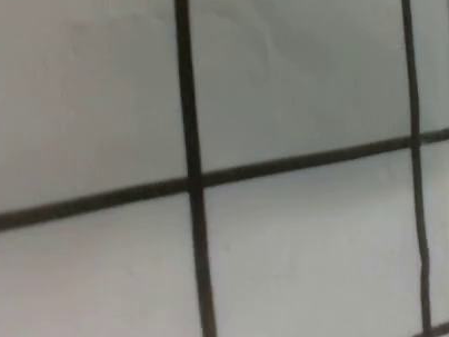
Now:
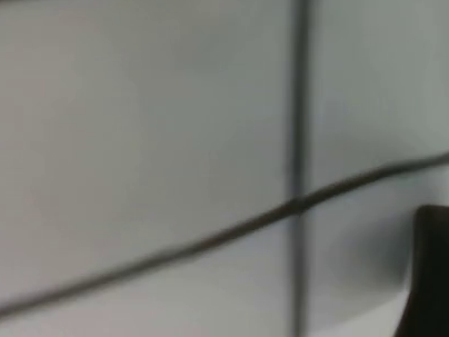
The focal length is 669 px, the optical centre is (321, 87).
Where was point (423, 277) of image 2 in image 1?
on the gripper
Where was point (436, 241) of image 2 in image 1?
on the gripper
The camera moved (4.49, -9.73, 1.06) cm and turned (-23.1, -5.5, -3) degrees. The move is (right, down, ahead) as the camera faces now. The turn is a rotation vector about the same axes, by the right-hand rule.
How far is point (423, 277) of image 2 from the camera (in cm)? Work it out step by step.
In image 1: it moves with the camera, so can't triangulate
Depth: about 8.7 cm
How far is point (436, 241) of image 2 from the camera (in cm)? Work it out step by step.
In image 1: it moves with the camera, so can't triangulate
Depth: about 9.6 cm
